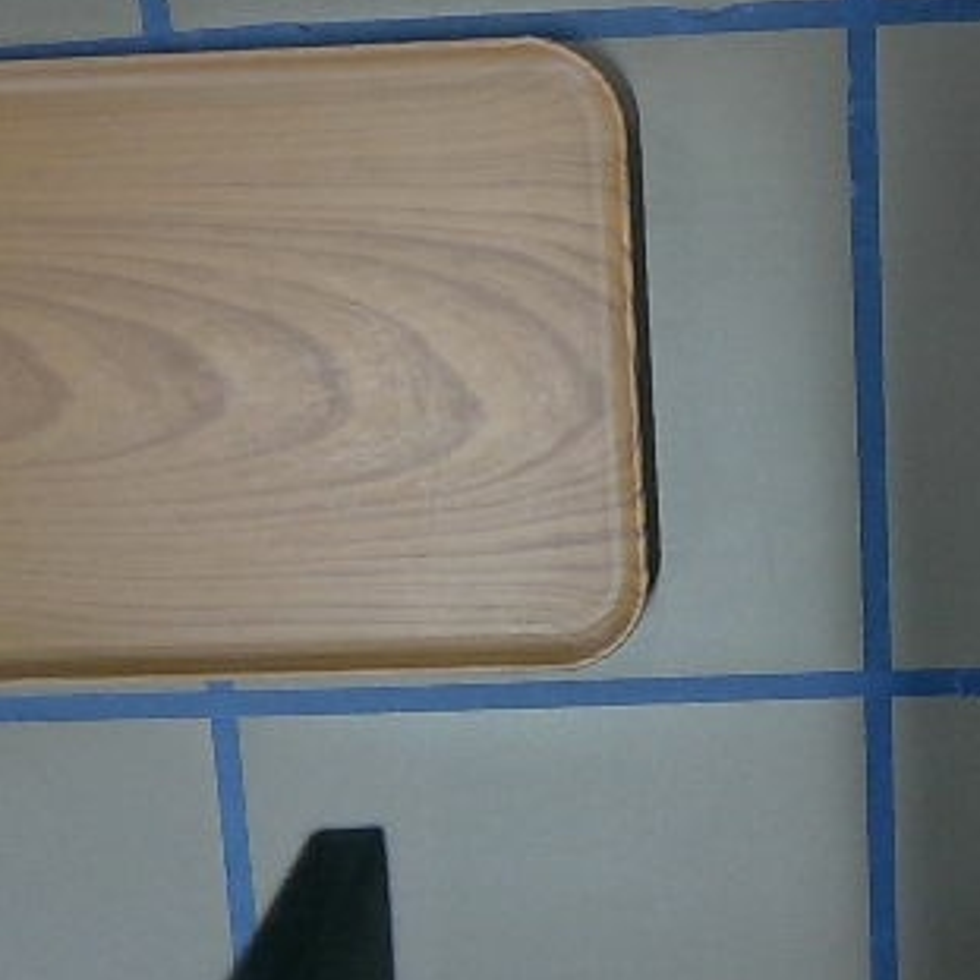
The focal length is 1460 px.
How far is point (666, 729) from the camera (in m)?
0.540
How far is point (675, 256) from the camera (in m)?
0.514
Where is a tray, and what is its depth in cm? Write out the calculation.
Location: (222, 363)
Endpoints: (186, 58), (210, 672)
Apparent span = √((210 − 186)² + (672 − 58)²) = 614 px
Real span ≈ 22.3 cm
Distance = focal length × real span / apparent span = 1460 × 22.3 / 614 = 53.0 cm
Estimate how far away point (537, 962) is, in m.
0.555
